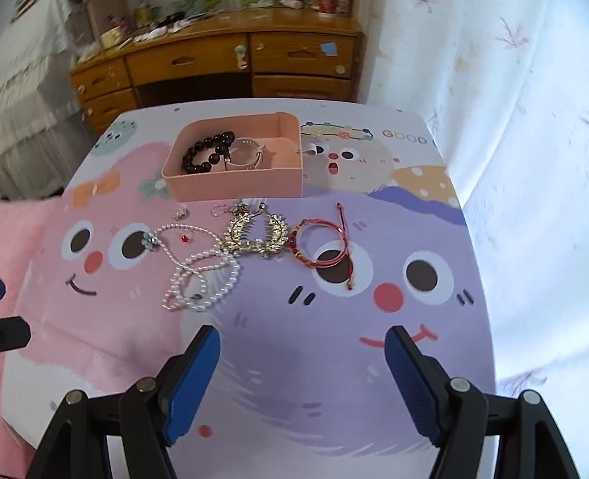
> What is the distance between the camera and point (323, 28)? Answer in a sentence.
From the viewpoint of this photo, point (323, 28) is 25 inches away.
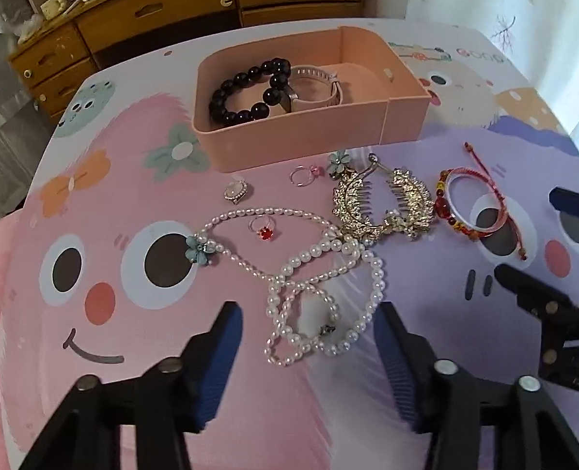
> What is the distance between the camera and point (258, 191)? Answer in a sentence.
From the viewpoint of this photo, point (258, 191) is 9 inches away.
